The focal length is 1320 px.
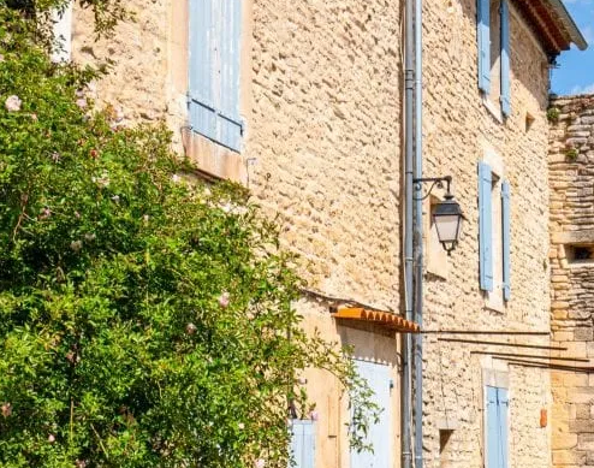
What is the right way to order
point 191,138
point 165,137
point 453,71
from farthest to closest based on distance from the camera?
point 453,71
point 191,138
point 165,137

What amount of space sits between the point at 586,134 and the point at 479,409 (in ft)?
19.2

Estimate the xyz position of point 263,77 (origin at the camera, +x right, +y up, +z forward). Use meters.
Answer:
(-0.22, 1.06, 8.97)

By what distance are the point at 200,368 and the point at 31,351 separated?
2.26 feet

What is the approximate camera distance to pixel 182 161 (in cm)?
643

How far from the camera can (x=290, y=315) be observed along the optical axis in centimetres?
600

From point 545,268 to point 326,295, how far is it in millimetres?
8695

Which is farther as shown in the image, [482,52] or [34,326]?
[482,52]

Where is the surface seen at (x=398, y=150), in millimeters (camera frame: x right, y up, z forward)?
(911, 742, 11865)

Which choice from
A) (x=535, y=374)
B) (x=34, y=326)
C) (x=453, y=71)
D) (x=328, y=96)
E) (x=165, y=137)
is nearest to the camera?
(x=34, y=326)

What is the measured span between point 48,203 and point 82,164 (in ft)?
0.85

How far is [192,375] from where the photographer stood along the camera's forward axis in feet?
16.3

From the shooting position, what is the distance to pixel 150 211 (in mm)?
5324

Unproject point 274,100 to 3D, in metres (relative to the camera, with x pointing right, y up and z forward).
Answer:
(-0.15, 0.92, 9.13)

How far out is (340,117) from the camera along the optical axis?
34.3 feet

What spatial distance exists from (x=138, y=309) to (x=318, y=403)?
4.59 metres

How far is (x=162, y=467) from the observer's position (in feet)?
16.7

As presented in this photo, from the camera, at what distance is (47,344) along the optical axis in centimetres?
469

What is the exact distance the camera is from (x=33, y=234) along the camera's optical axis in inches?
193

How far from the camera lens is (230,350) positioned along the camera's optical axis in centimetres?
541

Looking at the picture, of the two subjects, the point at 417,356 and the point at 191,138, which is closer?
the point at 191,138

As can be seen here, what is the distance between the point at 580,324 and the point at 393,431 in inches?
294
